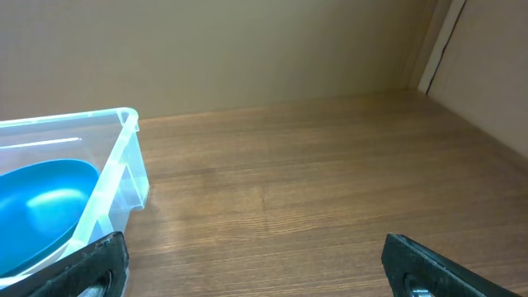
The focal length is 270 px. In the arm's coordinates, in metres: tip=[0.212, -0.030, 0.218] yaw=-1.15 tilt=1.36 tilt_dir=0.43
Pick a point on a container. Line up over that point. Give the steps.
Container: pixel (124, 166)
Spot straight below the gripper: below the picture
Error right in the picture ≈ -0.184 m
Error up in the picture ≈ 0.206 m
Picture right, in the arm's axes = (cos(yaw), sin(yaw)) = (cos(-1.15), sin(-1.15)) = (0.408, -0.913)
Picture up, in the arm's axes = (-sin(yaw), cos(yaw)) = (0.913, 0.408)
Move = error right × picture right + error up × picture up = -0.184 × (0.408, -0.913) + 0.206 × (0.913, 0.408) = (0.113, 0.252) m
New position = tip + move = (0.212, -0.030) + (0.113, 0.252) = (0.325, 0.222) m
Distance to move = √(0.113² + 0.252²) = 0.276 m
Lined up before the move (within 0.02 m)? 0.276 ≥ 0.02, so no
